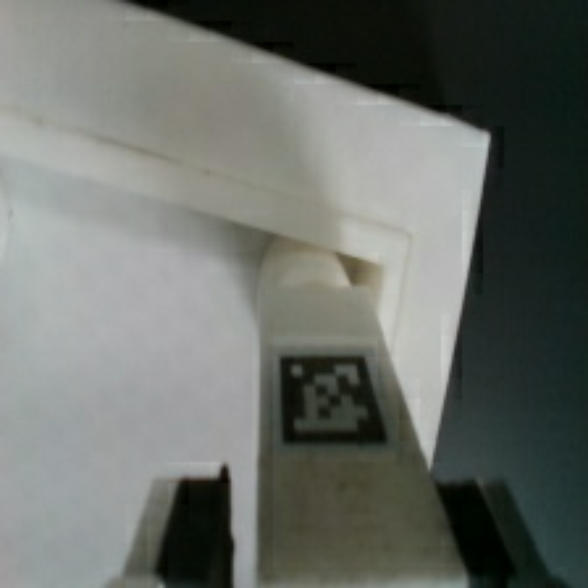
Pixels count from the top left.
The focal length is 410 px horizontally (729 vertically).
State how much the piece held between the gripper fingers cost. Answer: Can't tell its cost from the photo.
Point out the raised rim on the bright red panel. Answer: The rimmed panel is white, not red.
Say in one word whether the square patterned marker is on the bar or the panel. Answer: Bar
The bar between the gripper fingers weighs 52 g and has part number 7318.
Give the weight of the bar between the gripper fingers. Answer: The bar weighs 52 g.
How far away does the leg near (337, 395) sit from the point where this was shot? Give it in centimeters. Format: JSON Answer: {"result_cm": 8.2}
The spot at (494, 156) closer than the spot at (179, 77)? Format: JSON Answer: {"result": false}
